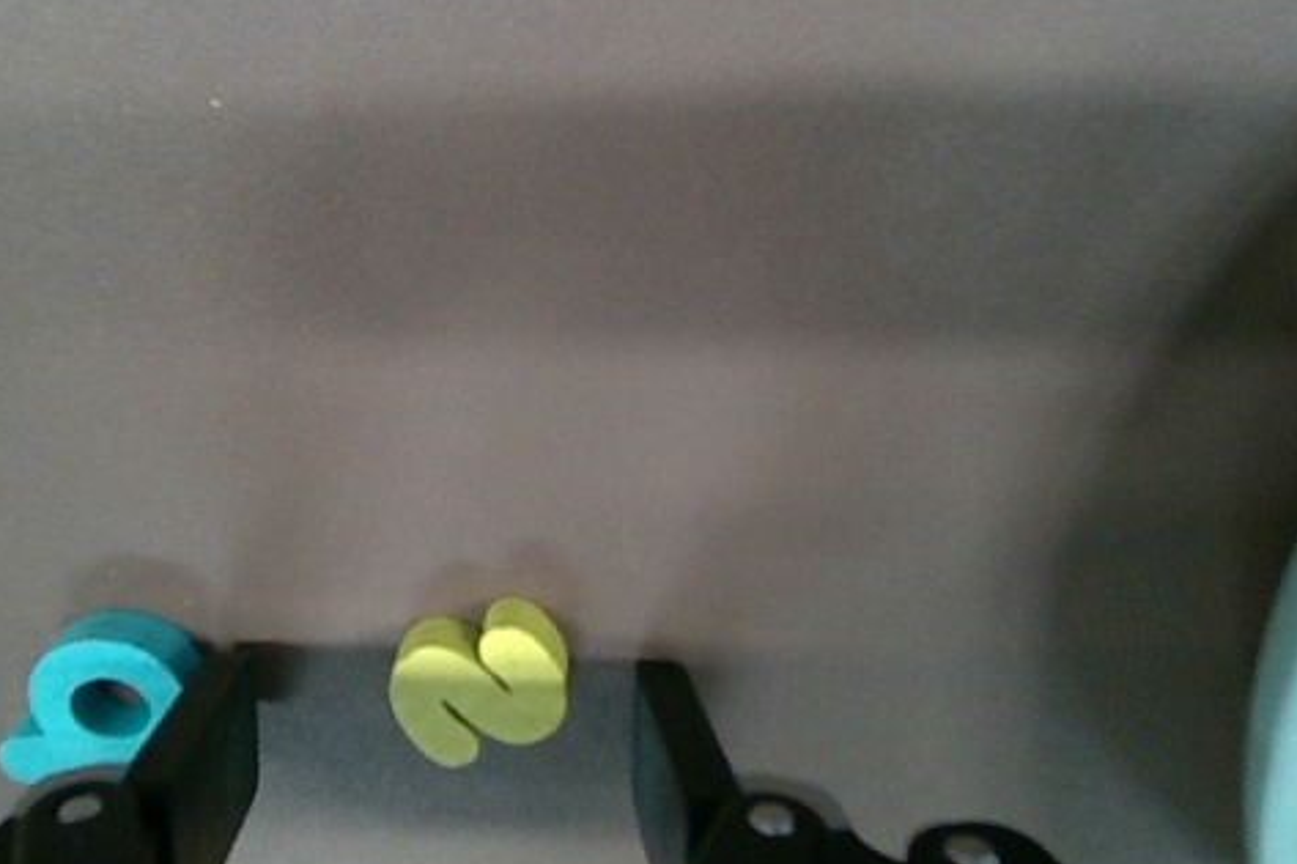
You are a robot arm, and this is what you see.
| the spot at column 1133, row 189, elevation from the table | 0 centimeters |
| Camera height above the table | 13 centimeters |
